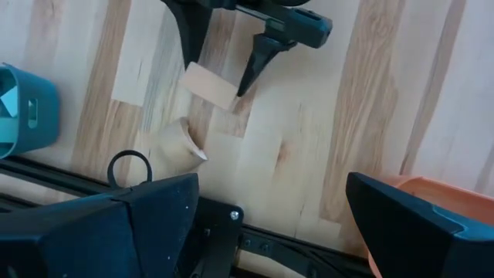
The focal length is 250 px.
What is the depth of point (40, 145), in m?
0.306
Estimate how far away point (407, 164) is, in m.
0.276
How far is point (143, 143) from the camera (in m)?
0.309
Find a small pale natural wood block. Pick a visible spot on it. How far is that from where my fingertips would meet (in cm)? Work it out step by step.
Where the fingertips would meet: pixel (272, 185), depth ≈ 11.0 cm
Small pale natural wood block: pixel (208, 86), depth ≈ 27.8 cm
Forward = object depth − fingertip depth = 27.8 − 11.0 = 16.8 cm
Right of the fingertips ≈ -5.5 cm
Down from the fingertips ≈ -8.1 cm
Distance = √(forward² + right² + down²) = √(16.8² + (-5.5)² + (-8.1)²) = 19.4 cm
